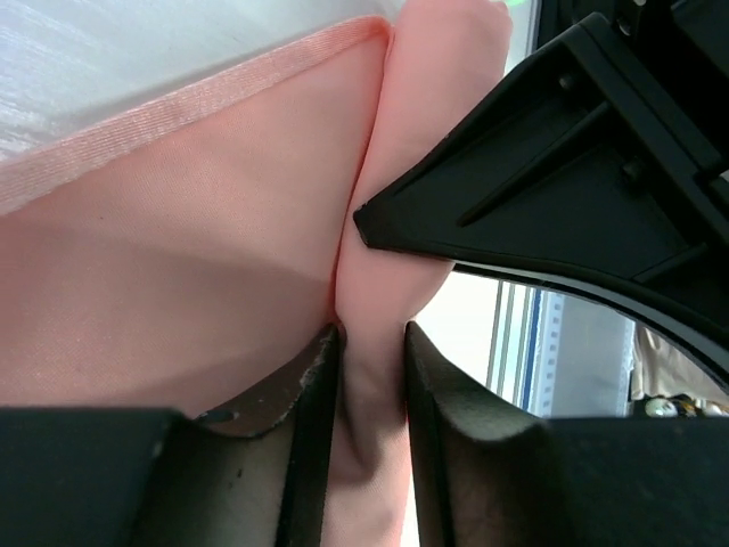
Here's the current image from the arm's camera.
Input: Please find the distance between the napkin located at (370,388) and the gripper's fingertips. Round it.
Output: 2cm away.
